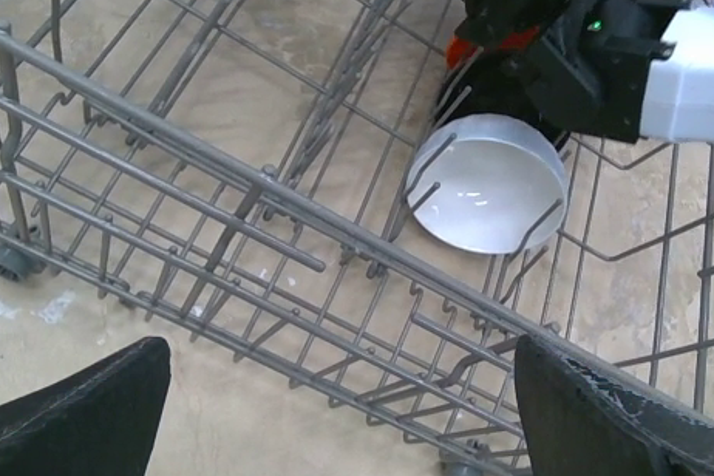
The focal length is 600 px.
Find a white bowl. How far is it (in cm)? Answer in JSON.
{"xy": [498, 176], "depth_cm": 46.1}
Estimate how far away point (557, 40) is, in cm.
31.6
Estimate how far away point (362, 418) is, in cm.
43.2
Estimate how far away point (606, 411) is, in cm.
9.4
